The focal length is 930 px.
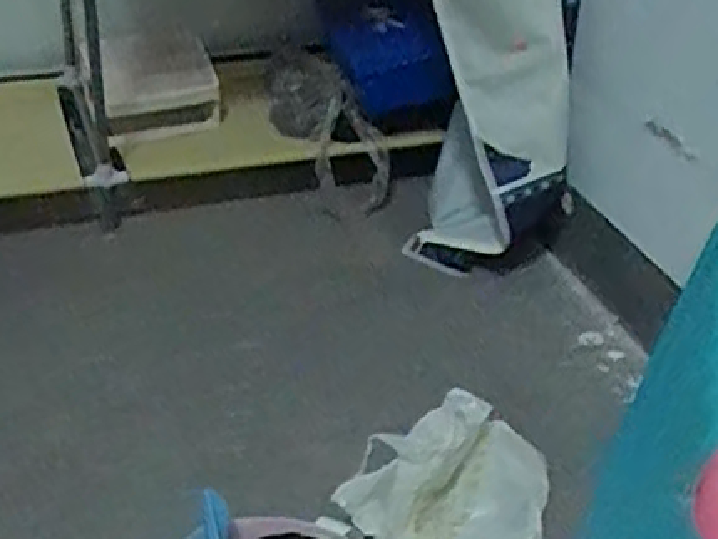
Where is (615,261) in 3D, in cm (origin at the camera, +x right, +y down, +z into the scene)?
(42.1, -1.2, 153.3)

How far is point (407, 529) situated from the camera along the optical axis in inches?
43.36

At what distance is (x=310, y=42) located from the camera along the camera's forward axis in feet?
5.357

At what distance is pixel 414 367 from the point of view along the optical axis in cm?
163.0

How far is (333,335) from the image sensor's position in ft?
5.438

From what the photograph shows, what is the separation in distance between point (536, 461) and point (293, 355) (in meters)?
0.575

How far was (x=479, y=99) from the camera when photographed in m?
1.374

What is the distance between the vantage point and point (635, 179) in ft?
4.828

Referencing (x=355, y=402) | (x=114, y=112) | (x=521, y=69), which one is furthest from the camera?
(x=355, y=402)

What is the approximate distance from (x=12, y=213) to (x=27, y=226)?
0.097 feet

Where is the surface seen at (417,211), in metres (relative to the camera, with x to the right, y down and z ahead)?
(0.104, -0.103, 1.655)

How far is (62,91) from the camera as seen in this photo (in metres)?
1.657

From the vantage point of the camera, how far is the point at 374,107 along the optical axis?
5.413ft

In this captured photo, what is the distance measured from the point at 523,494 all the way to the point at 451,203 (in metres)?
0.619

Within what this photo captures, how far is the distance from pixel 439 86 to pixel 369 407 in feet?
1.883

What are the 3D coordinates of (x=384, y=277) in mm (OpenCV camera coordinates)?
(45, 13, 1653)

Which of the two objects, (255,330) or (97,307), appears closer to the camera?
(97,307)

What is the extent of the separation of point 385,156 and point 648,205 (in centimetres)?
45.2

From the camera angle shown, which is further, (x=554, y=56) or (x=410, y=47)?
(x=410, y=47)

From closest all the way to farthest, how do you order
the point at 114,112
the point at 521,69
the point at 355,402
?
the point at 521,69 < the point at 114,112 < the point at 355,402

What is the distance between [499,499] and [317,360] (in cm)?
57.9

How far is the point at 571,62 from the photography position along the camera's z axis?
143.6 centimetres
